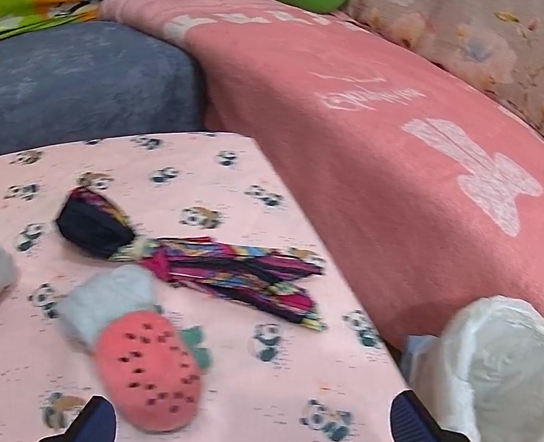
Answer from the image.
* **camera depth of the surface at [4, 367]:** 193 mm
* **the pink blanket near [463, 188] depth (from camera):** 428 mm
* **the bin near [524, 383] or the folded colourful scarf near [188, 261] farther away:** the bin
